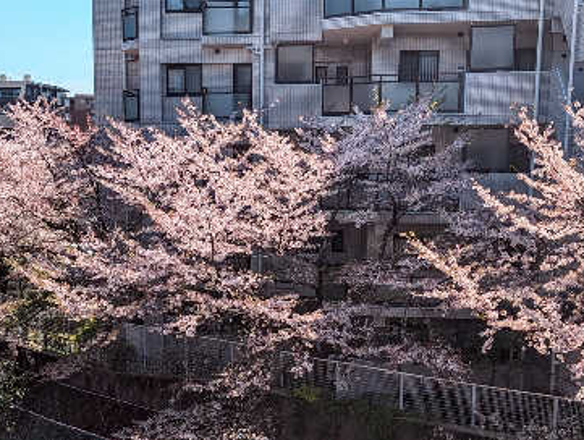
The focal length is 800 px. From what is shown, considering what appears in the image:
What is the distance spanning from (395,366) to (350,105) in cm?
864

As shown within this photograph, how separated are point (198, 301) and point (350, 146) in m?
5.21

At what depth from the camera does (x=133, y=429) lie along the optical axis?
562 inches

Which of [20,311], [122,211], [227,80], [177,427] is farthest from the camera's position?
[227,80]

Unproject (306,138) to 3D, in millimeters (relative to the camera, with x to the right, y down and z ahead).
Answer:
(293, -1911, 19581)

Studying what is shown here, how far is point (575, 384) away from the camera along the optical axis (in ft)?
44.6

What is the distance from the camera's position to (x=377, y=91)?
20635mm

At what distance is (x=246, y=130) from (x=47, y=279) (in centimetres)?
729

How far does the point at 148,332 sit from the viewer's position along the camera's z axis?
15655mm

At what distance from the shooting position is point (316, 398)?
13.9 meters

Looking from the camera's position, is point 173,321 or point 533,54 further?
point 533,54

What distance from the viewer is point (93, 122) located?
26034 millimetres

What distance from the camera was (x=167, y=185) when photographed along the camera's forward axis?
1674 cm

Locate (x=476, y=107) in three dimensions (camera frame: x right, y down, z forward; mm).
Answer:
(4240, -2585, 19947)

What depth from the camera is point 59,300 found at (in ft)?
48.0

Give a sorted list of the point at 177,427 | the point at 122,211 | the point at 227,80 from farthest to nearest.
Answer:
the point at 227,80 → the point at 122,211 → the point at 177,427

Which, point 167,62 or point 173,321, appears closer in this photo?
point 173,321

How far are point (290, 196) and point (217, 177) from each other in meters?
1.53

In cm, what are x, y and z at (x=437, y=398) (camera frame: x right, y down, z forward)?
(234, 292, 1330)

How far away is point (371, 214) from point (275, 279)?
266 centimetres

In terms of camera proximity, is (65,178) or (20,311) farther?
(65,178)

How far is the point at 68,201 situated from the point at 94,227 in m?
1.16

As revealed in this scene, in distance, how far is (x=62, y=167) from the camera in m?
20.3
